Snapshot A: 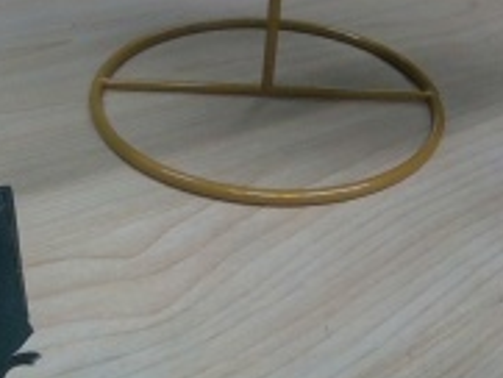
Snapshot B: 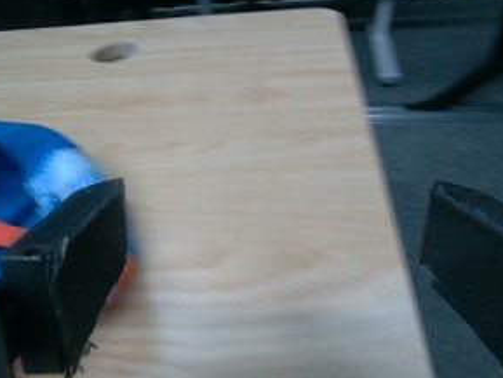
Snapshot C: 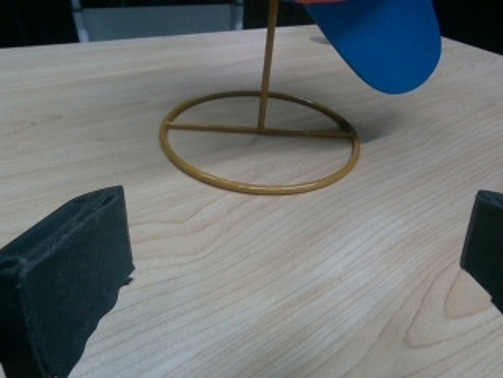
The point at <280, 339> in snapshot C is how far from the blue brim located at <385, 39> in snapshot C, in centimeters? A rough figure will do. Around 20 cm
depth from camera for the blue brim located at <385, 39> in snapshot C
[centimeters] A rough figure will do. Around 23 cm
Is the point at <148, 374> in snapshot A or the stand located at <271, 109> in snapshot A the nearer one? The point at <148, 374> in snapshot A
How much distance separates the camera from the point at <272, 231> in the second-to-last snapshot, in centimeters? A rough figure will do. Around 22 cm
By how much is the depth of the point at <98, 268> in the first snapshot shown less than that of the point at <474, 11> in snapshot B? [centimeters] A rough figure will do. 160 cm
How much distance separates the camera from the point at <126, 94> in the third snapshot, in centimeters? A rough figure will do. Around 33 cm
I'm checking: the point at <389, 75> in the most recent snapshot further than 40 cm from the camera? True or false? False
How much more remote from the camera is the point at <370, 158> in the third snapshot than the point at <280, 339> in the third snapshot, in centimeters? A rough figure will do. Around 12 cm
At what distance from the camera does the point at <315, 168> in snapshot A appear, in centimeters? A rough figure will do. Around 24 cm
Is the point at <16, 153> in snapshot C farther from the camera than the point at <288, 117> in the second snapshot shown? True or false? False
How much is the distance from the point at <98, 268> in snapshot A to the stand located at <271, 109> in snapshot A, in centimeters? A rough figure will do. Around 12 cm
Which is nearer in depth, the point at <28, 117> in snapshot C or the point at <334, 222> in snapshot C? The point at <334, 222> in snapshot C
